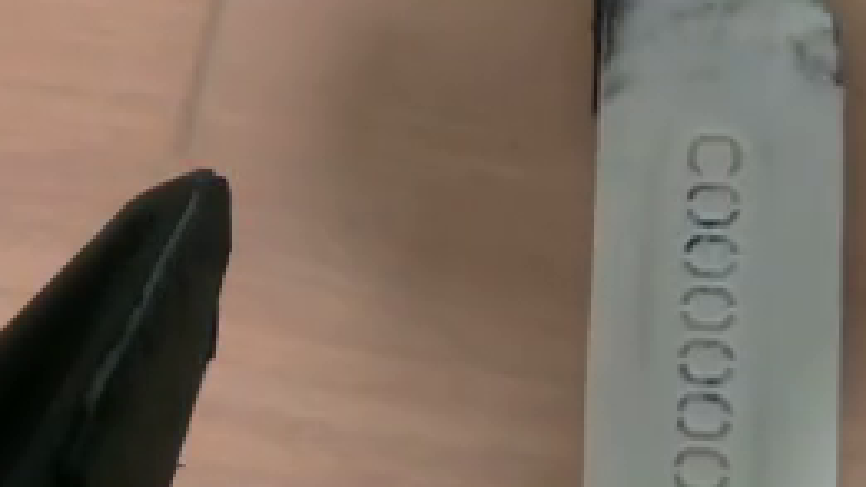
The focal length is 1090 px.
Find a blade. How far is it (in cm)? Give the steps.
Pixel: (721, 392)
Edges: (596, 210), (844, 217)
Size in the image = √((844 - 596)² + (217 - 210)²) = 248 px
True size ≈ 4.5 cm
Distance = focal length × true size / size in the image = 1090 × 4.5 / 248 = 19.8 cm
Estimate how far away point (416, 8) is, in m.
0.234
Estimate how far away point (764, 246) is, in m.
0.198
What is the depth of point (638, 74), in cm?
20.5
